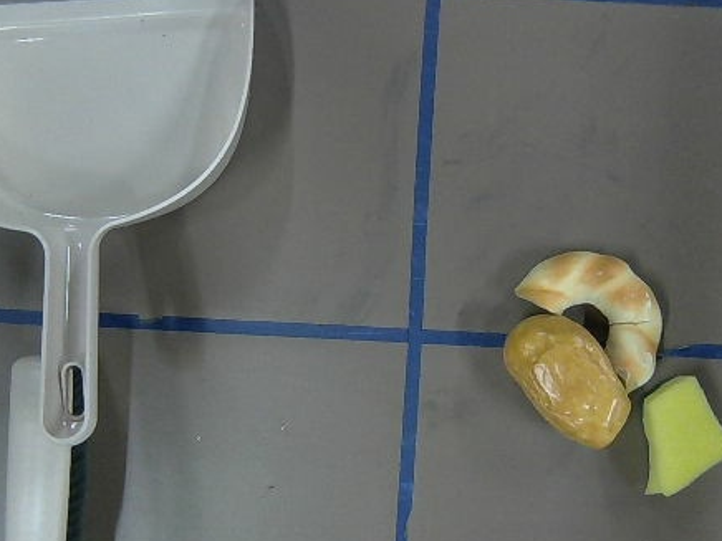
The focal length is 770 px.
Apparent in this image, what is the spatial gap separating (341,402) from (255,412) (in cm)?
5.9

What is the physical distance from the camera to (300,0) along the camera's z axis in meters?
0.532

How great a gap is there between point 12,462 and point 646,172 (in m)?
0.450

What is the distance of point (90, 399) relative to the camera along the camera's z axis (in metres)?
0.427

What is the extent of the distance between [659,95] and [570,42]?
0.231 feet

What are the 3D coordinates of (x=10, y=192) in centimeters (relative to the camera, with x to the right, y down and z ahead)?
(-23.6, -5.2, 52.1)

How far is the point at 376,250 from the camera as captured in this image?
52.4cm

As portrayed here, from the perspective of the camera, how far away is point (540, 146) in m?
0.527

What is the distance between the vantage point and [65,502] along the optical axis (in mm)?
463

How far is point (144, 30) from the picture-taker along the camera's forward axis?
529mm

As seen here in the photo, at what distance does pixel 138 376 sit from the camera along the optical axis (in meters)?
0.520

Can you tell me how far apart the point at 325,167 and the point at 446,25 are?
12.6 cm

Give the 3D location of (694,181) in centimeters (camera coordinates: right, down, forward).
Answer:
(22.6, -6.0, 52.5)

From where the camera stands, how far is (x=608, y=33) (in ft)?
1.739

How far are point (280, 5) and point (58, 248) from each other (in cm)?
22.2

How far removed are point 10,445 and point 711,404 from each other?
0.456 meters

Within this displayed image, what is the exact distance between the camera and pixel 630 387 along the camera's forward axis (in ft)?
1.618

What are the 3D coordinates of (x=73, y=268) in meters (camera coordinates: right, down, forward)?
(-0.166, -0.001, 0.446)
